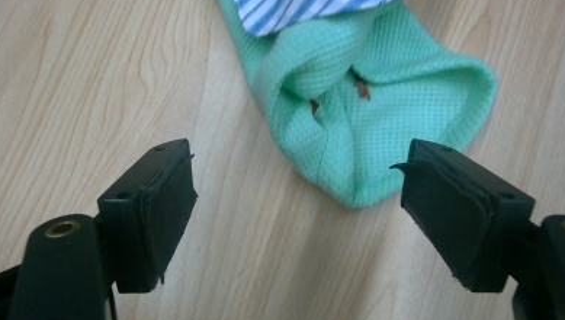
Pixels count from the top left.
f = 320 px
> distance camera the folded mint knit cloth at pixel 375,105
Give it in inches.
It's roughly 6.0 in from the lens.
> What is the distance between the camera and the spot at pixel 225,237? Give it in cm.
I'd estimate 15.1 cm.
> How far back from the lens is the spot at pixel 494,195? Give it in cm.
Close to 6.9 cm.
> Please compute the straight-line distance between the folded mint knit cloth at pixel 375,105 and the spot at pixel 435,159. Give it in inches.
It comes to 2.7 in.
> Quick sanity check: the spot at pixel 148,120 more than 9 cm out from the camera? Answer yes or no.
Yes
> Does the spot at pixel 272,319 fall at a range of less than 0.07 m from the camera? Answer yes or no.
No
